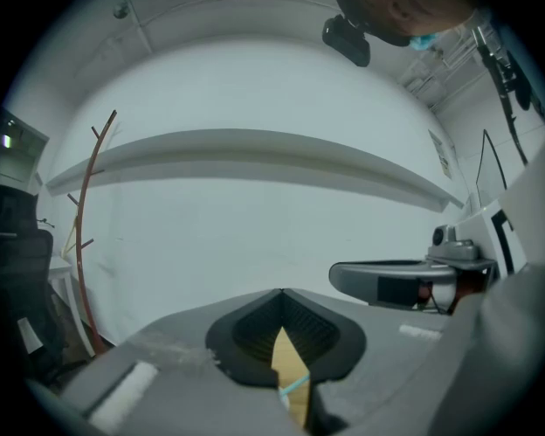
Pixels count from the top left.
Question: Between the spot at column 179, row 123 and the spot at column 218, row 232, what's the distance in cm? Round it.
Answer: 51 cm

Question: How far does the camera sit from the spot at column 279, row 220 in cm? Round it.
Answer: 57 cm

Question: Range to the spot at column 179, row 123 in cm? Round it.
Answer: 43 cm

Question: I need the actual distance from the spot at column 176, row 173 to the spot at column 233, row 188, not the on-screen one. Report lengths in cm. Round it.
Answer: 31 cm

